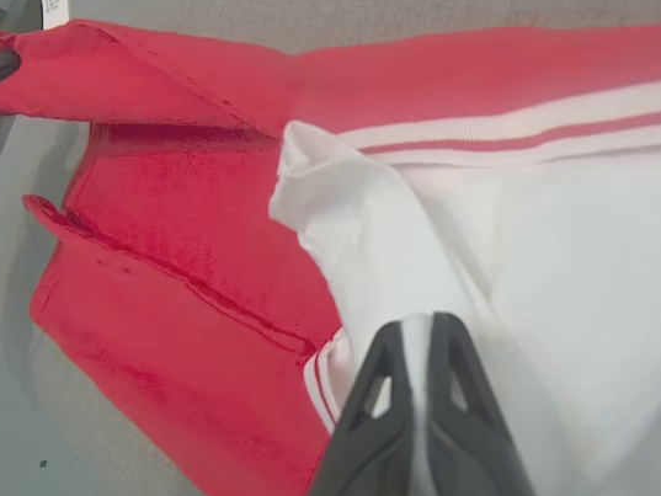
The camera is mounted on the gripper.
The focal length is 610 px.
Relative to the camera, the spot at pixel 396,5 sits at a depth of 273 mm.
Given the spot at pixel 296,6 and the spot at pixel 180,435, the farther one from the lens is the spot at pixel 296,6.
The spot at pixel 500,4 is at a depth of 222 mm.
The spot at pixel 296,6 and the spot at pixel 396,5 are 91 mm apart.
